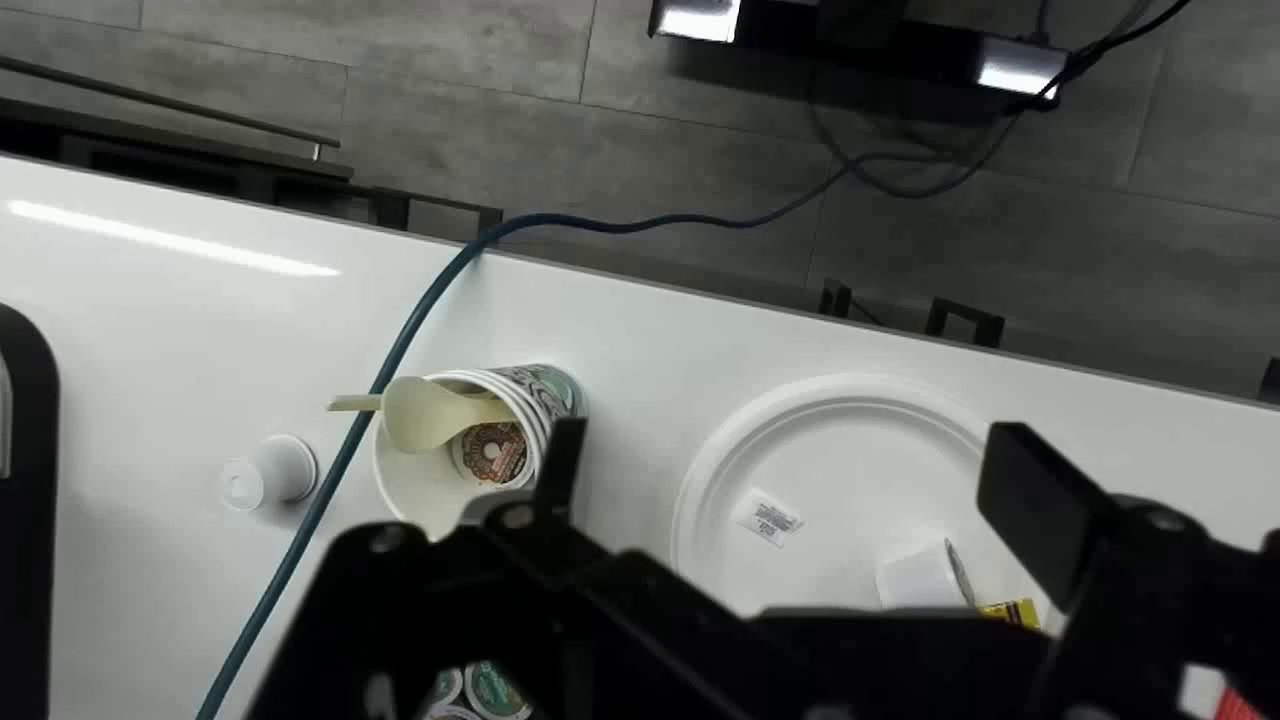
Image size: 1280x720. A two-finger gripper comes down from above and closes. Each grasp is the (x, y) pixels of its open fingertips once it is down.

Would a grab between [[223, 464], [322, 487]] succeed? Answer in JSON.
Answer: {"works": true}

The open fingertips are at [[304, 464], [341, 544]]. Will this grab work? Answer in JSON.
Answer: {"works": false, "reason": "finger_hits_object"}

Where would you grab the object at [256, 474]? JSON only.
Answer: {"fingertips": [[256, 432], [293, 511]]}

